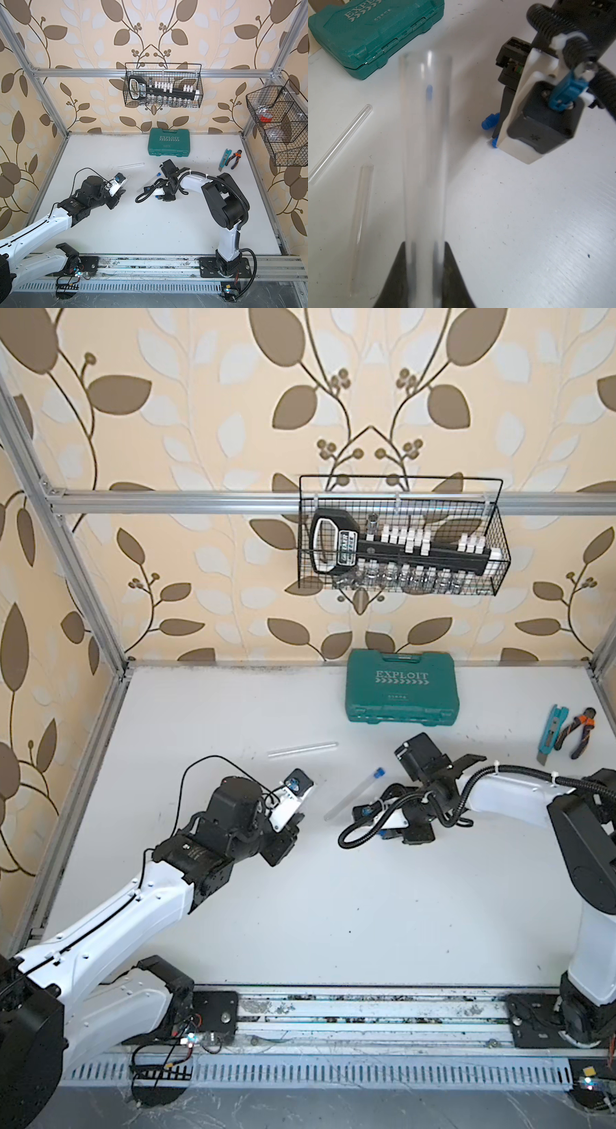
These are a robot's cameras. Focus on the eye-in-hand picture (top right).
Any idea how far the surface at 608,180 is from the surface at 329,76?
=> They're about 19.0in apart.
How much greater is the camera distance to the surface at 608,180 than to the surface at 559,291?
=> The surface at 608,180 is 2.0in farther back.
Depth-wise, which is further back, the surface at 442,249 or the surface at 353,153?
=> That would be the surface at 353,153.
